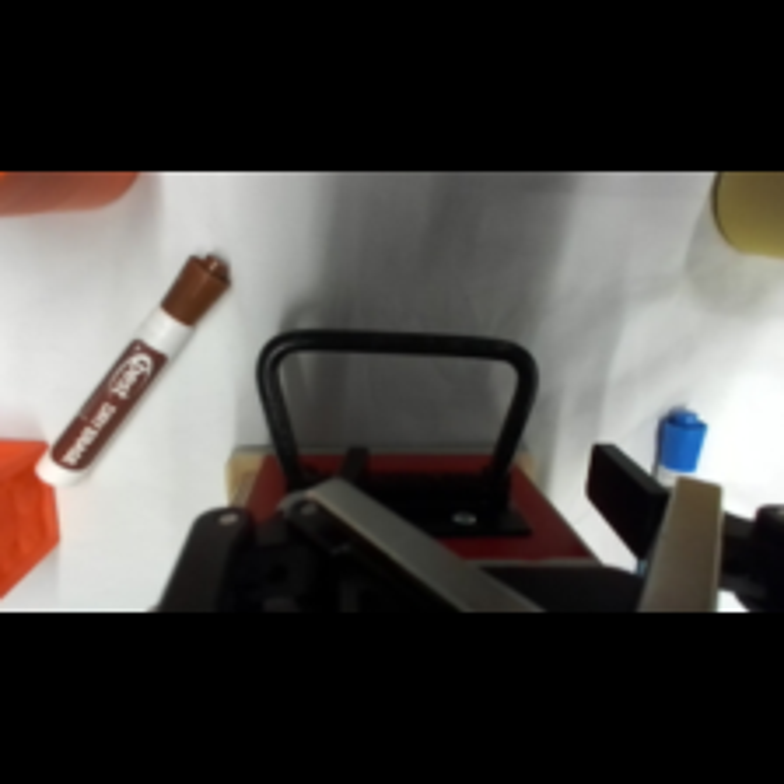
Operator: As the camera sees it, on which side, right or left, is the brown marker at (201, 281) free to be touched without a sideways swipe also catching the small blue cap at (684, 435)?
(a) right
(b) left
Robot: b
Operator: Where should a robot be, left or right of the small blue cap at (684, 435), to pull it away from the side edge of the picture it's nearest?
(a) left
(b) right
Robot: a
